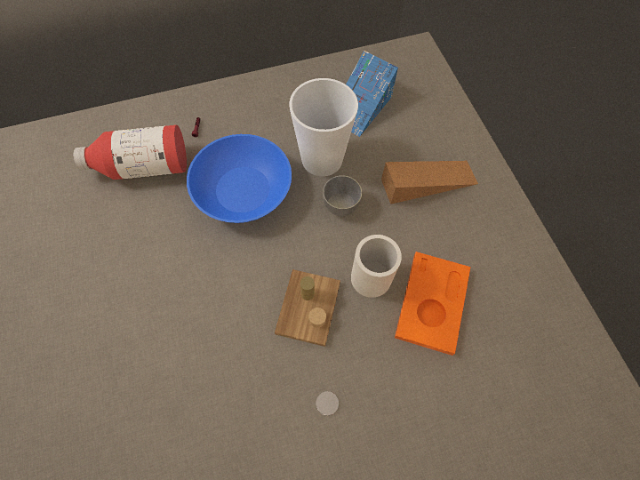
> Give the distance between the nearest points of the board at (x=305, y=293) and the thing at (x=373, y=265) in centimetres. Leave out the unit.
1.4
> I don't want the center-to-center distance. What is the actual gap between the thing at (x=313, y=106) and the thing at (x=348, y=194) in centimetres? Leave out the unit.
2.1
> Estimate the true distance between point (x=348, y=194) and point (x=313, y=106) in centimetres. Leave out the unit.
12.3
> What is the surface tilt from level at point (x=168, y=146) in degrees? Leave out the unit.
29
